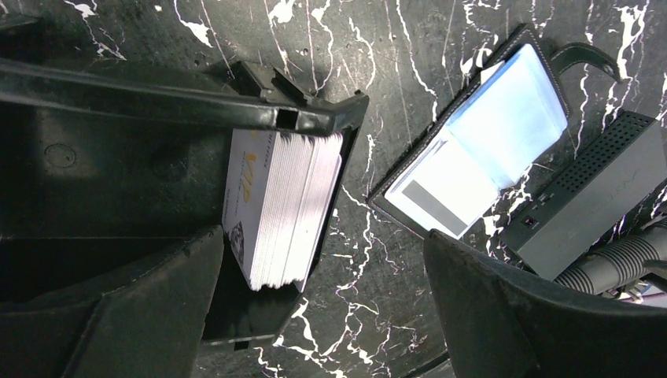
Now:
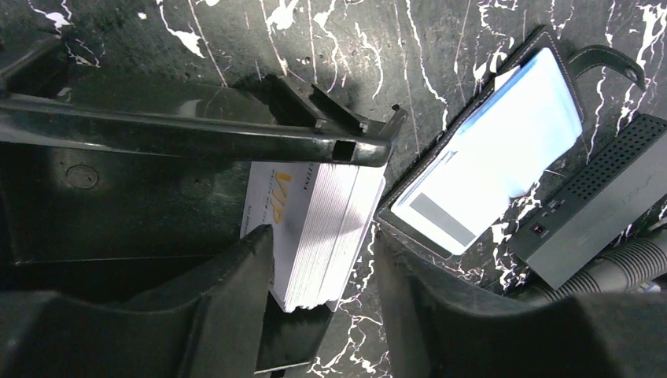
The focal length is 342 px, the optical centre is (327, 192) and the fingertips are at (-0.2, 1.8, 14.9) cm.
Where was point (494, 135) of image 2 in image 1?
[481, 126]
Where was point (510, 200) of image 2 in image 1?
[500, 192]
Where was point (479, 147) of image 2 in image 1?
[468, 137]
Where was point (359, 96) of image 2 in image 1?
[354, 86]
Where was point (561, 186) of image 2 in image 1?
[550, 180]
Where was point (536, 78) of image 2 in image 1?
[519, 72]
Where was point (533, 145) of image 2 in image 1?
[519, 137]
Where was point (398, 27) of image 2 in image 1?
[389, 23]
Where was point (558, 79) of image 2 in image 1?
[540, 74]
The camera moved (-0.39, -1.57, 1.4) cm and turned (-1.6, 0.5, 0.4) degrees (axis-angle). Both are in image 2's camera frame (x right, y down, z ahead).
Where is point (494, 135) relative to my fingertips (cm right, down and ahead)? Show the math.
Same point in image 1: (481, 126)
Lens distortion: small
With the camera's turn undone = (481, 126) rotated by (1.6, -0.5, -0.4) degrees = (478, 115)
Shift in y = 115 - 135 = -20 px
Pixels from centre = 115 - 192 = -77 px
Depth = (focal length × move down - pixels from centre × move ahead) / shift = (342 × (-1.57) - (-77) × 1.4) / (-20) = (-536.94 - (-107.8)) / (-20) = -429.14 / (-20) = 21.5 cm
Right of the camera ≈ 10.6 cm
Down from the camera ≈ -3.6 cm
From the fingertips = (right, down, depth) - fingertips = (10.6, -3.6, 21.5) - (-0.2, 1.8, 14.9) = (10.8, -5.4, 6.6) cm
Between the fingers? no
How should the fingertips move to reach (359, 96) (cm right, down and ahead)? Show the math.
Same point in image 1: (354, 86)
Lens distortion: small
With the camera's turn undone = (354, 86) rotated by (1.6, -0.5, -0.4) degrees = (350, 75)
Shift in y = 75 - 96 = -21 px
Pixels from centre = 75 - 192 = -117 px
Depth = (focal length × move down - pixels from centre × move ahead) / shift = (342 × (-1.57) - (-117) × 1.4) / (-21) = (-536.94 - (-163.8)) / (-21) = -373.14 / (-21) = 17.8 cm
Right of the camera = (x - centre x) × depth / focal length = (359 - 327) × 17.8 / 342 = 1.7 cm
Down from the camera = (y - centre y) × depth / focal length = (96 - 192) × 17.8 / 342 = -5.0 cm
From the fingertips = (right, down, depth) - fingertips = (1.7, -5.0, 17.8) - (-0.2, 1.8, 14.9) = (1.9, -6.8, 2.9) cm
Between the fingers? no
